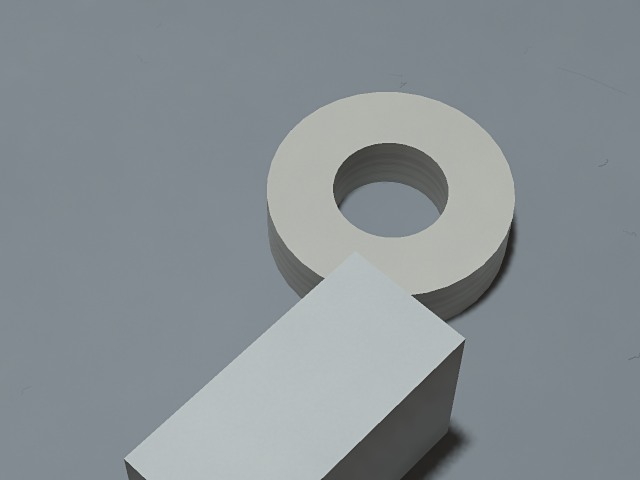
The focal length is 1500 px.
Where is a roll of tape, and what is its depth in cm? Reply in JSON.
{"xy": [402, 155], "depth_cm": 42.6}
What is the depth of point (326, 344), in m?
0.351
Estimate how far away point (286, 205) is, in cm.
41.0
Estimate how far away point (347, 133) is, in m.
0.423
